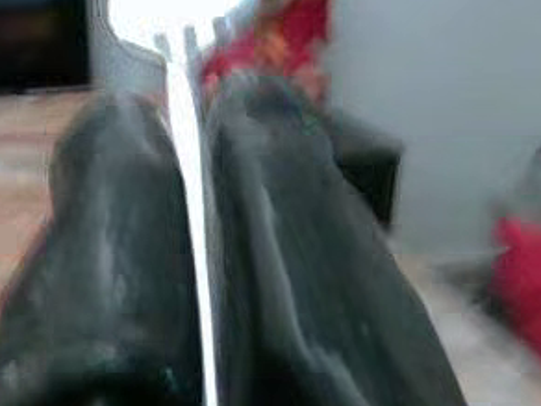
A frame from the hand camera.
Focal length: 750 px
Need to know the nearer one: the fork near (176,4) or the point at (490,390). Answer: The fork near (176,4) is the nearer one.
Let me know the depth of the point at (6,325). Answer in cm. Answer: Approximately 7.2 centimetres.
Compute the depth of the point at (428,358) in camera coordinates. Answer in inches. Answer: Around 2.9 inches.
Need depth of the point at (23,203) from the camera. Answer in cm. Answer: That's 49.8 centimetres.
